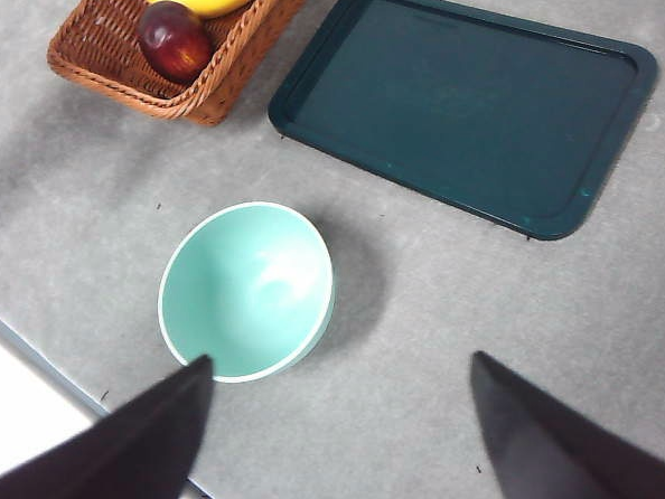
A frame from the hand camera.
Measured in 3D, the distance from point (99, 417) to point (487, 385) is 36.2 cm.
The direct distance between point (57, 386) and point (633, 360) works out to 41.3 cm.
The photo places point (233, 200) at a depth of 42.4 cm.
The camera's distance to point (487, 385) comes out to 10.7 cm.
The distance from the camera to point (251, 318) is 37.5 cm.
